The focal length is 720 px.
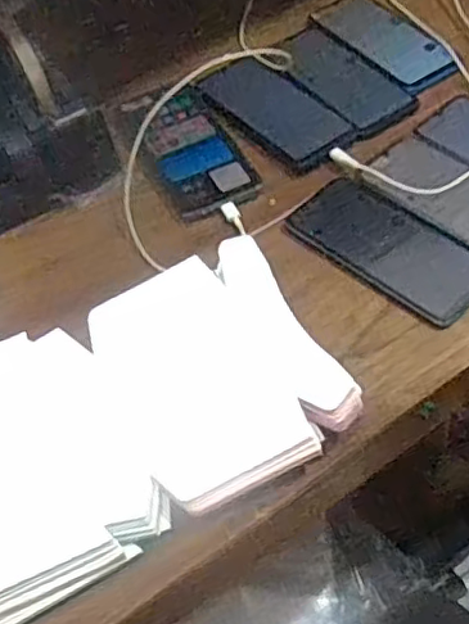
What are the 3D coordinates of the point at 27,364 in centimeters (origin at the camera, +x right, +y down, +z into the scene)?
(-14.7, 3.8, 52.2)

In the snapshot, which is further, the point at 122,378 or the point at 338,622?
the point at 338,622

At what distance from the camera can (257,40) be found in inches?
30.64

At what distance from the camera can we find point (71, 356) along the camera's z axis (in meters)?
0.524

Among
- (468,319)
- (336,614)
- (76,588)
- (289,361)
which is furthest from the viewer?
(336,614)

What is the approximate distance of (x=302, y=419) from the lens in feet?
1.524

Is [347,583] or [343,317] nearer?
[343,317]

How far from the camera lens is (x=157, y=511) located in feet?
1.468

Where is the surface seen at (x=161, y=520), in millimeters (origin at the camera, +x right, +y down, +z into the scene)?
(-46, 132, 449)

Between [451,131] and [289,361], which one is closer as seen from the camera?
[289,361]

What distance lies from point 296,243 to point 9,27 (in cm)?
29.5

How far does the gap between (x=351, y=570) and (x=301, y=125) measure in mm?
527

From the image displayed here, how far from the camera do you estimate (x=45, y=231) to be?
2.030 feet

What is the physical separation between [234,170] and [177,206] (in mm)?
64

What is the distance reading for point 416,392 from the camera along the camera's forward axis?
0.514m

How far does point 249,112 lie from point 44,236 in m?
0.226

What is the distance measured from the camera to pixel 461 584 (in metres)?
1.119

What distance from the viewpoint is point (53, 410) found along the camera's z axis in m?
0.501

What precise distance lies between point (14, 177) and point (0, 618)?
1.148 feet

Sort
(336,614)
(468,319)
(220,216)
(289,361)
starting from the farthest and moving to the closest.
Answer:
(336,614), (220,216), (468,319), (289,361)

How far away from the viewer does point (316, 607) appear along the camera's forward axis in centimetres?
81.0

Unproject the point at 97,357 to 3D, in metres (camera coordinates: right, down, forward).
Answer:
(-0.098, 0.033, 0.523)

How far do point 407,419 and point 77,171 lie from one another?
548 millimetres
